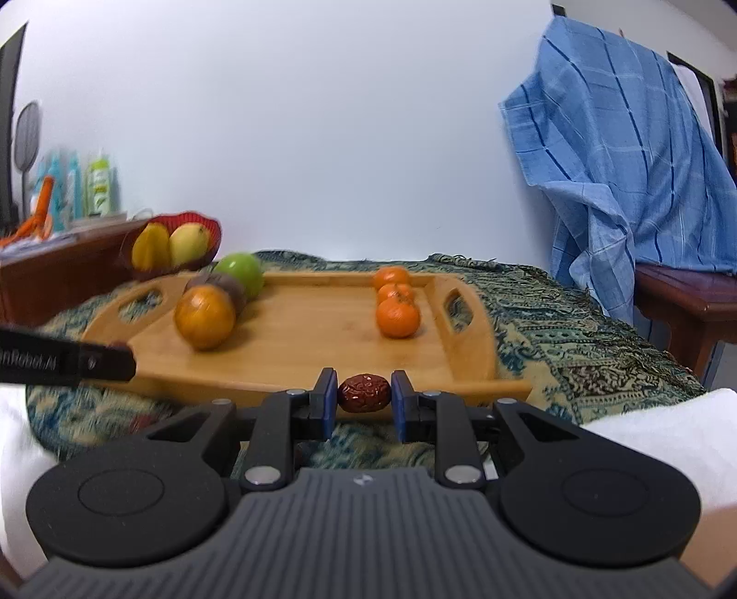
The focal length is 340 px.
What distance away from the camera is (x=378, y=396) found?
0.419 feet

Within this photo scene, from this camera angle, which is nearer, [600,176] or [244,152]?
[600,176]

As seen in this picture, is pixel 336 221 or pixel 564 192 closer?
pixel 564 192

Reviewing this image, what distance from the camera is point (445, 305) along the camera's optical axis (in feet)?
1.131

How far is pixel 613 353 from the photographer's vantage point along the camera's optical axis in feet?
0.893

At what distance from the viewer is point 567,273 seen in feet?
2.310

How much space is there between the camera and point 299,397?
100 mm

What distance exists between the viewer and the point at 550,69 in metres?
0.588

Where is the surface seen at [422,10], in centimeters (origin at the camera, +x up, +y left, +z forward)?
(69.8, -14.3, 62.5)

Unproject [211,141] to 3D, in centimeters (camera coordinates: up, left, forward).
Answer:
(38.5, 38.5, 74.7)

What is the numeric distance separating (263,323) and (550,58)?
2.736 feet

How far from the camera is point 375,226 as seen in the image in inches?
30.94

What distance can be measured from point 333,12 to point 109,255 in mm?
771

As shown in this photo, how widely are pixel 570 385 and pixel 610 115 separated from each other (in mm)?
708

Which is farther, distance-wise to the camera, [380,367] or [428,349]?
[428,349]

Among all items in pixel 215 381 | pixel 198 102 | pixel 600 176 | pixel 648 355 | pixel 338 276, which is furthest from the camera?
pixel 198 102

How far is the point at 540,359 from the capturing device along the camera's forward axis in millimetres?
269

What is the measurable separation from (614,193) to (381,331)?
0.596m

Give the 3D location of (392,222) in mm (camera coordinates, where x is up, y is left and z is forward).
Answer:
(165, -65, 781)

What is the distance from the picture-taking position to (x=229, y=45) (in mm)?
671

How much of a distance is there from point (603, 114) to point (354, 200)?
2.054ft

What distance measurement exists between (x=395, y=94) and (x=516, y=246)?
0.461 metres

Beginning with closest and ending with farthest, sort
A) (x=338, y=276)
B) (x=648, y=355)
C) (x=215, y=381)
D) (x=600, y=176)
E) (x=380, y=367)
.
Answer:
(x=215, y=381)
(x=380, y=367)
(x=648, y=355)
(x=338, y=276)
(x=600, y=176)
